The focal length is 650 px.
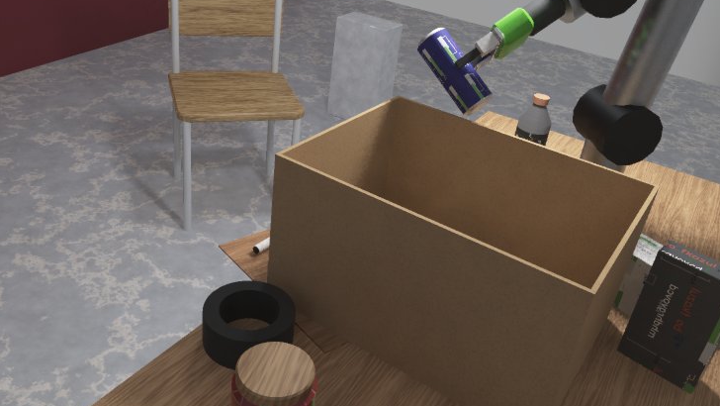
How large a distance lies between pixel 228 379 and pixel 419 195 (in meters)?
0.448

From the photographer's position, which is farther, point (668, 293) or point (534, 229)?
point (534, 229)

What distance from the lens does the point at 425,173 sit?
104.7cm

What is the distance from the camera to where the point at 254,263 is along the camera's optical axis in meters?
0.970

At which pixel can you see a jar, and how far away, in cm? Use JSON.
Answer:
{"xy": [273, 392], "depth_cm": 61.1}

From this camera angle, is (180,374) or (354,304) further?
(354,304)

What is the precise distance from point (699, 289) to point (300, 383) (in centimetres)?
50.6

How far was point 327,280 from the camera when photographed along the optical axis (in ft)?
2.733

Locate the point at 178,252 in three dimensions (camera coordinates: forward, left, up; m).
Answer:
(2.239, 0.627, -0.169)

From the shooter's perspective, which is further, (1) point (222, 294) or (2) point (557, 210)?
(2) point (557, 210)

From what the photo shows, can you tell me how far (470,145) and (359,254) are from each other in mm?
299

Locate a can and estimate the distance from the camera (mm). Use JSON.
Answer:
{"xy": [452, 76], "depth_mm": 977}

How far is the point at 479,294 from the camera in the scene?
708 mm

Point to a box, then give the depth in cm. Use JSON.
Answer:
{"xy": [682, 314], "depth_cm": 82.6}

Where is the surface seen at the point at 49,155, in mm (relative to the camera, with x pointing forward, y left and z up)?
(2696, 1299, 197)

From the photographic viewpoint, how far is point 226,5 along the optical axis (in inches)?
93.15

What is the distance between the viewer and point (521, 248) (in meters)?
0.999

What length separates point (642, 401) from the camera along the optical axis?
83.1 cm

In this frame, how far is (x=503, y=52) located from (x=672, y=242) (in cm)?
36.7

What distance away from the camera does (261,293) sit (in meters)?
0.848
